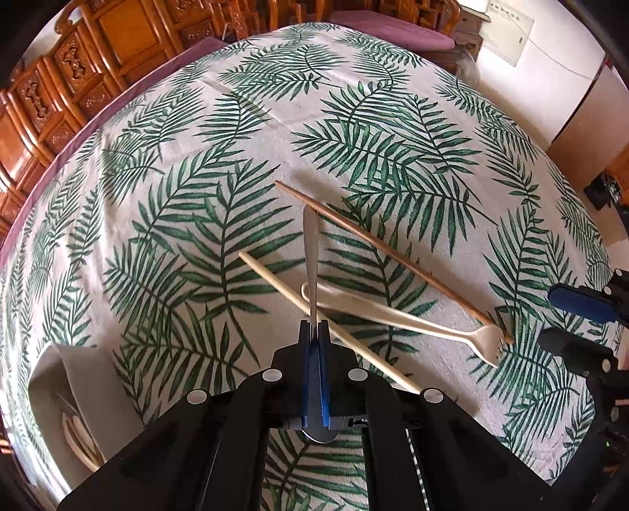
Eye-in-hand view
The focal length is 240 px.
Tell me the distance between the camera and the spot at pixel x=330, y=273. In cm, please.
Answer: 15 centimeters.
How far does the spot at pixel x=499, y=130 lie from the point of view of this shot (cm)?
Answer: 20 centimeters.
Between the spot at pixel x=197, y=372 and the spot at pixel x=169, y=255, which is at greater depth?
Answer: The spot at pixel x=169, y=255.
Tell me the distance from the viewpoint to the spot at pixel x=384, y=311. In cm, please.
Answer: 14 centimeters.
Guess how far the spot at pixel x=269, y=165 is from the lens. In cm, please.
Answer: 18 centimeters.
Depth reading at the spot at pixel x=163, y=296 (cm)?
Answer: 15 centimeters.
